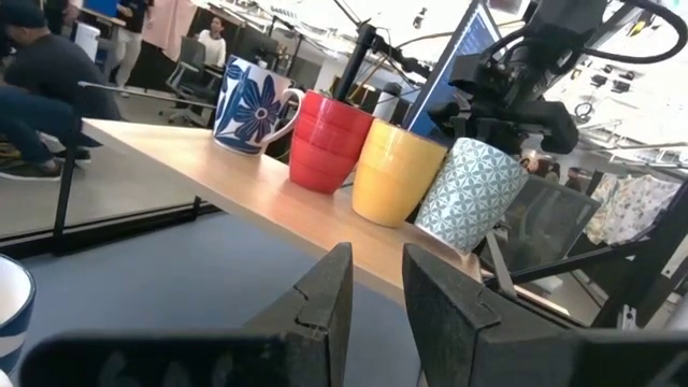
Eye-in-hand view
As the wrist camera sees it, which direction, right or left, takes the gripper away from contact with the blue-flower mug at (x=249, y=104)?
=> right
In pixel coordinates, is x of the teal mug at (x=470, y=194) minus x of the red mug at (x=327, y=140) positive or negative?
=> positive
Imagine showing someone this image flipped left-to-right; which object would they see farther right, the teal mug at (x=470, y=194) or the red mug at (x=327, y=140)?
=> the red mug
